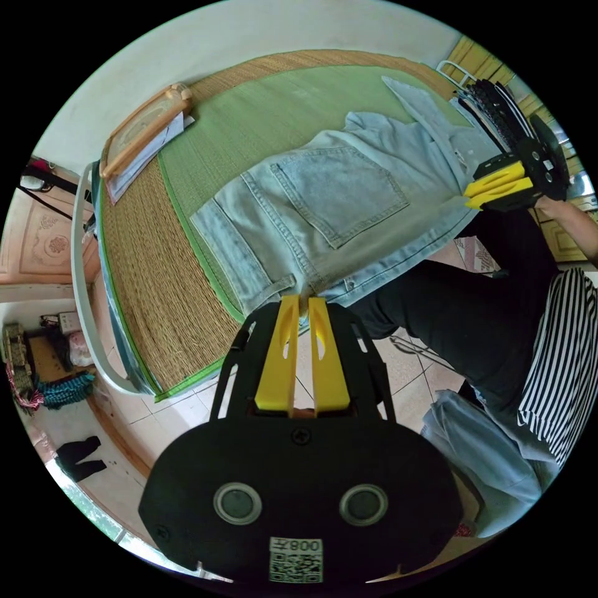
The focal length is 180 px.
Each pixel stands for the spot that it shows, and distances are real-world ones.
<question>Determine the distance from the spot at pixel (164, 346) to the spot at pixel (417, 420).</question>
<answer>53.8 inches</answer>
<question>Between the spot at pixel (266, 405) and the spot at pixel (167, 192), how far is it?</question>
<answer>18.7 inches</answer>
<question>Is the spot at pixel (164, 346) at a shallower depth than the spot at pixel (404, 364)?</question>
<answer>yes</answer>
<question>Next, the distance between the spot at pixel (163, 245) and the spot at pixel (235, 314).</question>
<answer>9.1 inches</answer>
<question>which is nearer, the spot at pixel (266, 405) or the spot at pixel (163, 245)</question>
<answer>the spot at pixel (266, 405)</answer>
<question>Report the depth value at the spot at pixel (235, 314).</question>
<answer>11.4 inches</answer>
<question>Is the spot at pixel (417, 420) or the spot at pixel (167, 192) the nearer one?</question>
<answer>the spot at pixel (167, 192)</answer>
